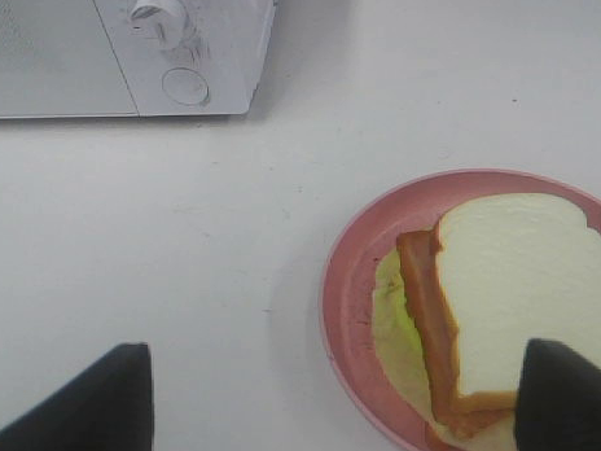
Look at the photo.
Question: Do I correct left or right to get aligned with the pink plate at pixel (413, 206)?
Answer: right

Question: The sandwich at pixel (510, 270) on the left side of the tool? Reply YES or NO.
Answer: NO

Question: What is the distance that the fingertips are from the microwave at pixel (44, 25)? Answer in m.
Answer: 0.449

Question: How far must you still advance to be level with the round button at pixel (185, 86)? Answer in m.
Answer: 0.414

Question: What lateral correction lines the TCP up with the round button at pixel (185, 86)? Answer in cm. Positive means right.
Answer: -10.8

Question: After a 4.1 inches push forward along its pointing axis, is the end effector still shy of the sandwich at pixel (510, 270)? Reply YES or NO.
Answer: YES

